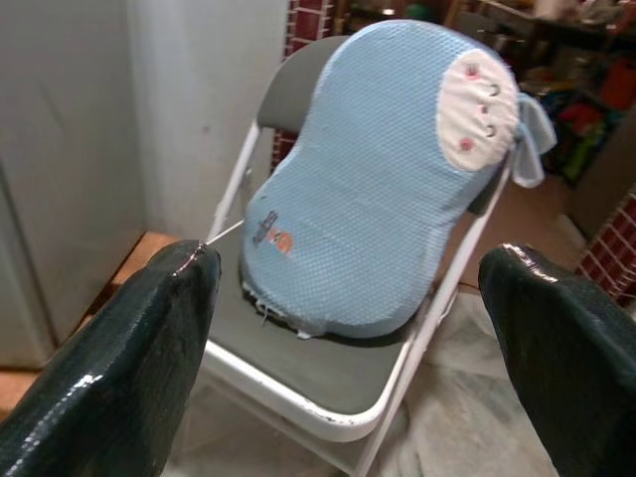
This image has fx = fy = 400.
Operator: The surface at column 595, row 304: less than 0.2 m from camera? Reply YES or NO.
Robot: YES
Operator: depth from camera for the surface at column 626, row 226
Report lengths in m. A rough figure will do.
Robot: 1.02 m
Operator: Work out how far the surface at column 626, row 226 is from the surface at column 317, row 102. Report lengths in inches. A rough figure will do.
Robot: 36 in
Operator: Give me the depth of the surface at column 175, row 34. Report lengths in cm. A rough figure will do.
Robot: 79 cm
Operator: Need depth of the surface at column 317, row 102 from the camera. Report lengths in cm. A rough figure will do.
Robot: 59 cm
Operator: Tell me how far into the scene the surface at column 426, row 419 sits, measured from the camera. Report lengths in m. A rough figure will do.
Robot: 0.91 m
